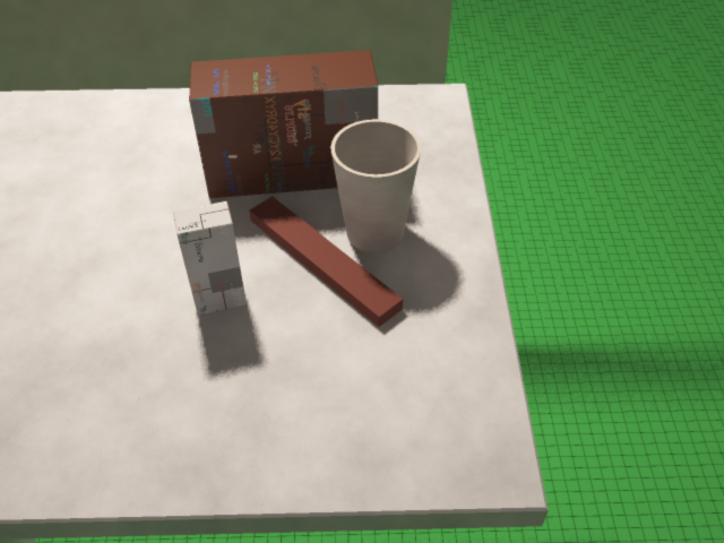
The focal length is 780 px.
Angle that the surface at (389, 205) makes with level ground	83 degrees
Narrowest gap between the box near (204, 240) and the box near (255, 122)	4 inches
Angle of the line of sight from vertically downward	42 degrees
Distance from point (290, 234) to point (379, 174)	5 inches
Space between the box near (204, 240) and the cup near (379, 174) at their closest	4 inches
